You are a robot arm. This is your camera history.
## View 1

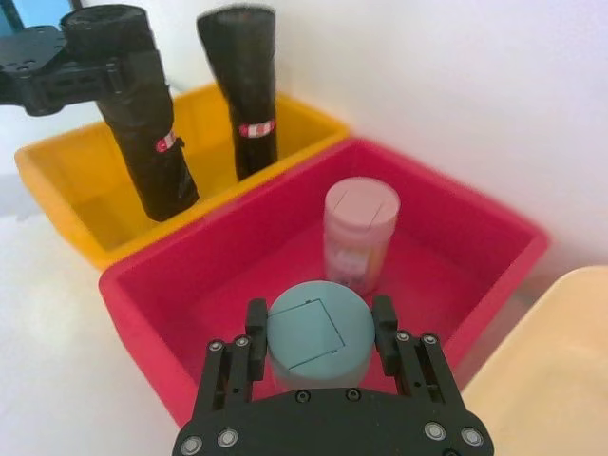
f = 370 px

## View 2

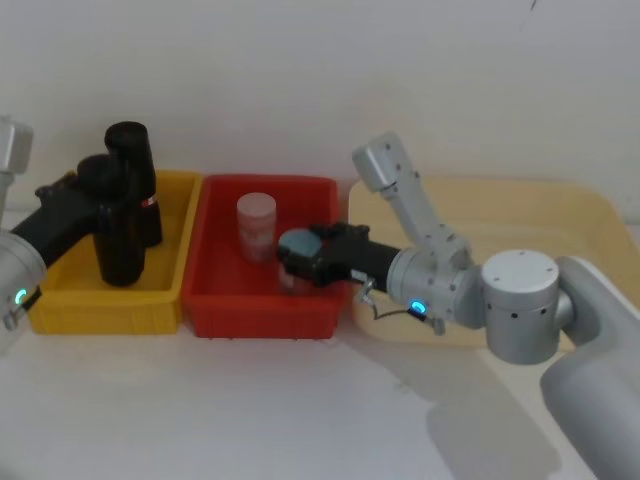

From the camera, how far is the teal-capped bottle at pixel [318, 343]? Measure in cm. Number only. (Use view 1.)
14.8

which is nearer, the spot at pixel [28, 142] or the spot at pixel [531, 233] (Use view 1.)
spot at pixel [531, 233]

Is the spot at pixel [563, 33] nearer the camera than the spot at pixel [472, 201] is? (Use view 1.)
yes

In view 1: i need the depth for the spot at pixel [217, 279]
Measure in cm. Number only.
28.4

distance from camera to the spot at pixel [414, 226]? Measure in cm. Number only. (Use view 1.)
32.0

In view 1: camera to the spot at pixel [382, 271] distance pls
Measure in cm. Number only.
30.6

